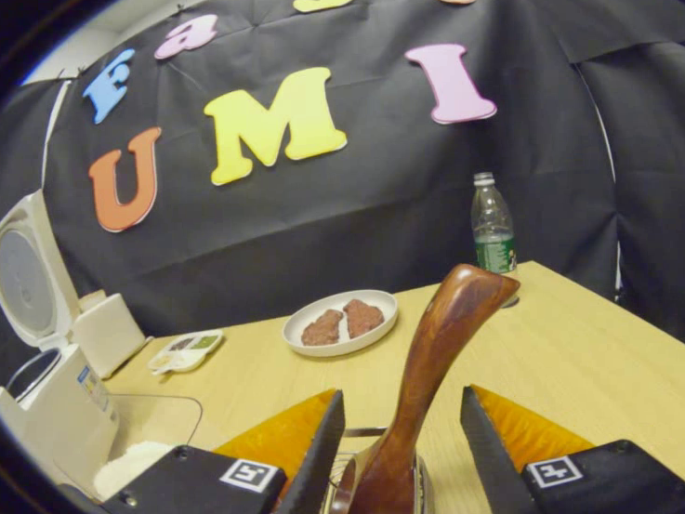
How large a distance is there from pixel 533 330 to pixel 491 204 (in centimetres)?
21.0

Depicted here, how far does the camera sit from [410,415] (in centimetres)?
10.5

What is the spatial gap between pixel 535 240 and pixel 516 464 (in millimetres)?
755

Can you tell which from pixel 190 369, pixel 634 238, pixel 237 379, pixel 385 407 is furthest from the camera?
pixel 634 238

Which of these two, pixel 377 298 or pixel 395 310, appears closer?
pixel 395 310

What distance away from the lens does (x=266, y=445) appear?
88 millimetres

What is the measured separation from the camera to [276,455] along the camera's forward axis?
0.082 m

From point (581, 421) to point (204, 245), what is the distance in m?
0.805

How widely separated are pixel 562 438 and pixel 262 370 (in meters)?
0.425

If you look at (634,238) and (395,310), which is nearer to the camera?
(395,310)

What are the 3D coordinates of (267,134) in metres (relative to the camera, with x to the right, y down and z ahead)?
(-0.199, -0.342, 0.666)

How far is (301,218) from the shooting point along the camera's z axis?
2.231ft

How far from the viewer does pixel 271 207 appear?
68.4 centimetres

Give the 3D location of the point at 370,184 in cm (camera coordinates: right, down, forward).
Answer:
(5.8, -18.6, 65.5)

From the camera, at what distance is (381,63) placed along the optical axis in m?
0.600

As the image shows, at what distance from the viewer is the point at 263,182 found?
0.680 metres

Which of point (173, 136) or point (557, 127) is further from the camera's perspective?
point (173, 136)

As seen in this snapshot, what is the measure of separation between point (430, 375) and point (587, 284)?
0.880 metres

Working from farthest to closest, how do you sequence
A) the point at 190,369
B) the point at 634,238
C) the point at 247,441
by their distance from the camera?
the point at 634,238 → the point at 190,369 → the point at 247,441

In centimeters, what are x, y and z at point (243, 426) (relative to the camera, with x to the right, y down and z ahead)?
(-12.9, 22.1, 28.7)

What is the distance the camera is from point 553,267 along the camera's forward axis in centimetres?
66.5

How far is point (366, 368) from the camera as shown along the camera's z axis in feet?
1.179

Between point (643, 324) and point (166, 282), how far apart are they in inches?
39.63
